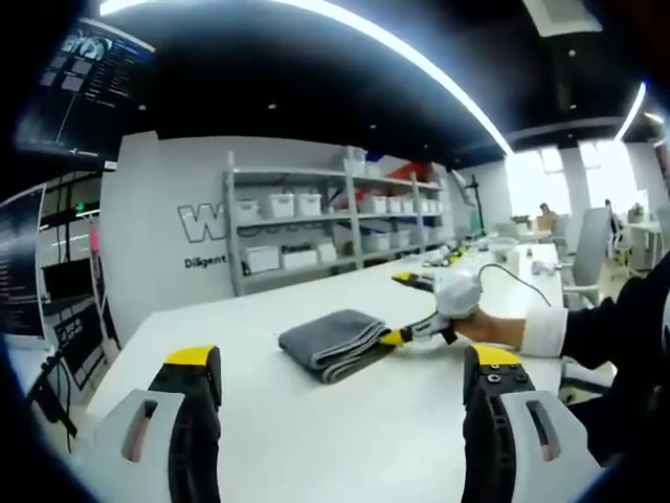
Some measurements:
**Which is more close to camera, the white table at (262, 419) or the spot at (471, 108)?**
The white table at (262, 419).

**Which one is deeper in the image, the grey towel at (333, 341) or the spot at (359, 393)?**
The grey towel at (333, 341).

**What's the depth to the spot at (375, 311) in millimetres?**
635 millimeters.

